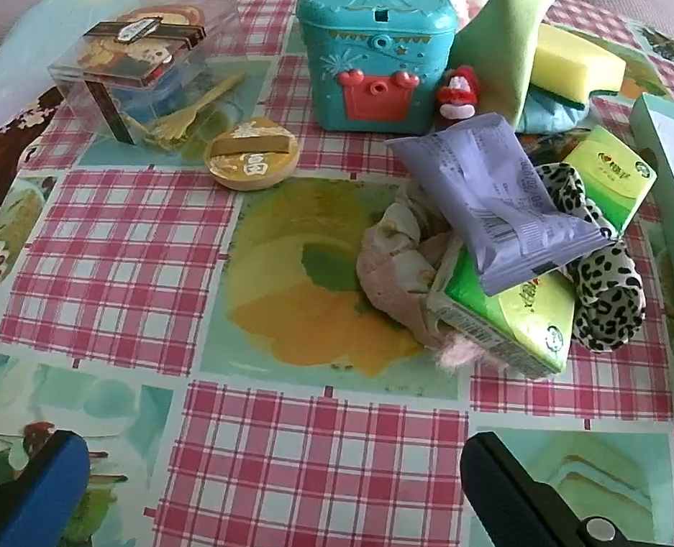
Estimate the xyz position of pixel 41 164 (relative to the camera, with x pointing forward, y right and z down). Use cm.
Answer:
(25.6, -20.5, -8.3)

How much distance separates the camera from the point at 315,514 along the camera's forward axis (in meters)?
0.155

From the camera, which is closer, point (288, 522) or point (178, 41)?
point (288, 522)

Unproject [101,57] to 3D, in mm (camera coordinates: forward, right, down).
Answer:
(221, -139, -138)

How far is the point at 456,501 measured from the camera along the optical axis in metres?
0.158

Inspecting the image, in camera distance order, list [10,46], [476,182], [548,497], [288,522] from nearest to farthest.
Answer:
1. [548,497]
2. [288,522]
3. [476,182]
4. [10,46]

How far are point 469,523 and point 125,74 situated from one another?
28.1 centimetres

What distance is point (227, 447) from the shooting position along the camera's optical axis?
169 millimetres

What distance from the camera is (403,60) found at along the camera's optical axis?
0.207 m

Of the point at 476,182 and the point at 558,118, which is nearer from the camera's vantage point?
the point at 476,182

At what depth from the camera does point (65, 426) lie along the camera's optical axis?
6.65 inches

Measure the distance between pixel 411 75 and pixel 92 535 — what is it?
0.882 ft

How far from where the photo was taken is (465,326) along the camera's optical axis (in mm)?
169

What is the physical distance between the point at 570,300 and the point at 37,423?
0.255 m

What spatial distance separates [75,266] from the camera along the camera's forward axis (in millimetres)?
212

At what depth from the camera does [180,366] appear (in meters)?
0.187

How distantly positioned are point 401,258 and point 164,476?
139 mm

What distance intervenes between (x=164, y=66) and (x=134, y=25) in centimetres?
6.0

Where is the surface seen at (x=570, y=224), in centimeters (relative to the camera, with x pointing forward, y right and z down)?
(15.5, 9.1, -2.0)

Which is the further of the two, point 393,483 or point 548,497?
point 393,483

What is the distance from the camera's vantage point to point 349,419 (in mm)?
177

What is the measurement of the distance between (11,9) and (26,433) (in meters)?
0.749

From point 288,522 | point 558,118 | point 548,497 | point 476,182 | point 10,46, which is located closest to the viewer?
point 548,497
